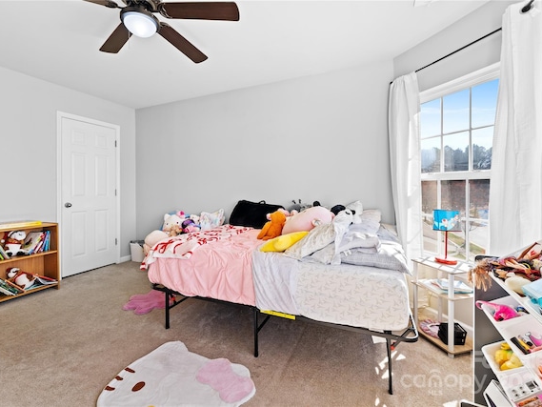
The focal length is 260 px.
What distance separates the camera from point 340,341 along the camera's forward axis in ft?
6.81

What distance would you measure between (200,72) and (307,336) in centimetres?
306

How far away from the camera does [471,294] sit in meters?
1.99

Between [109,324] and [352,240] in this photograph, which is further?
[109,324]

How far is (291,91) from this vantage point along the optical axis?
3.41 meters

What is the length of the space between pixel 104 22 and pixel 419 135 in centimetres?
298

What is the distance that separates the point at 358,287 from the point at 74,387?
182 centimetres

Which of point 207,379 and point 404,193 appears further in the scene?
point 404,193

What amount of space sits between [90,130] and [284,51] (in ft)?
9.94

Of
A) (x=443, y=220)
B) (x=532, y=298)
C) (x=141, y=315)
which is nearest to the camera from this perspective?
(x=532, y=298)

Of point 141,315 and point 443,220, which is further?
point 141,315

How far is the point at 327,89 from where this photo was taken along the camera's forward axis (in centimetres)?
322

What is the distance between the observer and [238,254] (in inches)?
77.6

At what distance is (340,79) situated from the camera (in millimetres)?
3151

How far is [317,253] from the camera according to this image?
179 centimetres

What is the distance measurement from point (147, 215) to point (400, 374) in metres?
4.11

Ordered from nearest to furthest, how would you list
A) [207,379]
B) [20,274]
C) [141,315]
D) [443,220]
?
[207,379], [443,220], [141,315], [20,274]

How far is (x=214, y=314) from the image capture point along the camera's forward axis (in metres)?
2.54

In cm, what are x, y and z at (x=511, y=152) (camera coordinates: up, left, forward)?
(33, -153, 172)

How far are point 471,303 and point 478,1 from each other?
2.33 meters

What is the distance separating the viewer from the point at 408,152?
8.58 feet

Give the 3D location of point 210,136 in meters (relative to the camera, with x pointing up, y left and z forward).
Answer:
(1.00, 0.90, 3.94)

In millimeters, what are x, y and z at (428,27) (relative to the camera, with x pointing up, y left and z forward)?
(1544, -1374, 2357)
